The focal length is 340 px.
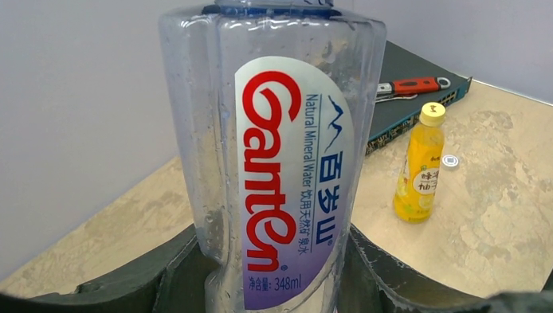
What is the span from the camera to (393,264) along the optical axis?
0.290 ft

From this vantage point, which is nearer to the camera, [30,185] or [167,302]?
[167,302]

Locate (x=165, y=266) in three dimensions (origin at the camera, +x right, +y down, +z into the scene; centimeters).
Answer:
(-2.8, 2.8, 8.7)

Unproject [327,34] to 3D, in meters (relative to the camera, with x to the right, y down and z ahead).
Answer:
(0.010, -0.024, 0.067)

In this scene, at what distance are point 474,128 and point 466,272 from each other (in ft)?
1.084

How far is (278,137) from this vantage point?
2.92 inches

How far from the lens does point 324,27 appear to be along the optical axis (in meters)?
0.067

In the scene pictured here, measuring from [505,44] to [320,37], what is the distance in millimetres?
887

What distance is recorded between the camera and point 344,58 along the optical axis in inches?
2.76

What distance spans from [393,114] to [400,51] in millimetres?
246

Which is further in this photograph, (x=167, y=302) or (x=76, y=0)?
(x=76, y=0)

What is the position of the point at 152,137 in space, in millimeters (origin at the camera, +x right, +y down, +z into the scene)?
(-263, -40, 747)

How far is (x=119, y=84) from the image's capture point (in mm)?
655

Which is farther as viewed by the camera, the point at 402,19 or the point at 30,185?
the point at 402,19

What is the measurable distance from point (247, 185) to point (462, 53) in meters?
0.937

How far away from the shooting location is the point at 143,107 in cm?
70.7

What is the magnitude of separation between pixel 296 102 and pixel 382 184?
60.7 cm

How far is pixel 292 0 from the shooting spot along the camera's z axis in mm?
71

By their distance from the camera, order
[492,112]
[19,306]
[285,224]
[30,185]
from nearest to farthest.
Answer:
[19,306] < [285,224] < [30,185] < [492,112]

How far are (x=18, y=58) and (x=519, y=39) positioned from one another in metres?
0.950

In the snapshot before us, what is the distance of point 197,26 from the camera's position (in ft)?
0.231

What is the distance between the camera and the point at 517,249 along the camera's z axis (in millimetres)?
510

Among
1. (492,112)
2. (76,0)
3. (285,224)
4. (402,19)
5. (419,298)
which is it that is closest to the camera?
(419,298)
